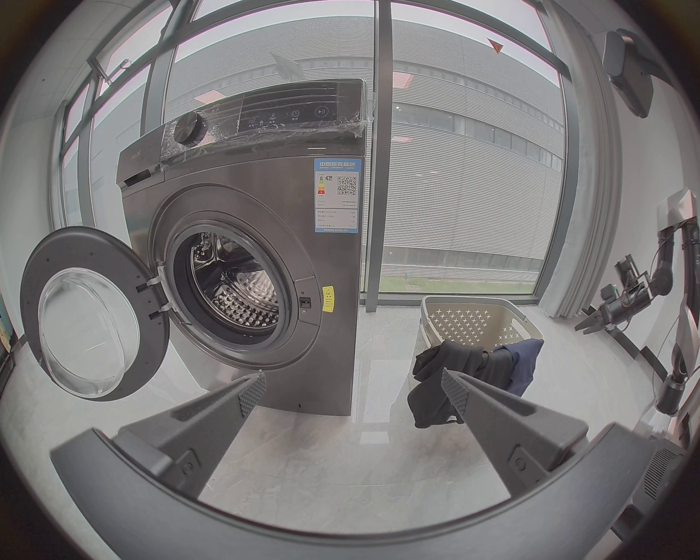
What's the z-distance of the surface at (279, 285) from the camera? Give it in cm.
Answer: approx. 34.0 cm
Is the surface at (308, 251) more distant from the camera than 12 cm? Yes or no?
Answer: yes
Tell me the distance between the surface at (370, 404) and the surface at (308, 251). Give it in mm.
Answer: approx. 595 mm
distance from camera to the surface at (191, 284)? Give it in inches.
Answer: approx. 16.6 in
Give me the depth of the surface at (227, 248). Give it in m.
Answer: approx. 0.637 m
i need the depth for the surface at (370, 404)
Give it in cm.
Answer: approx. 60.2 cm
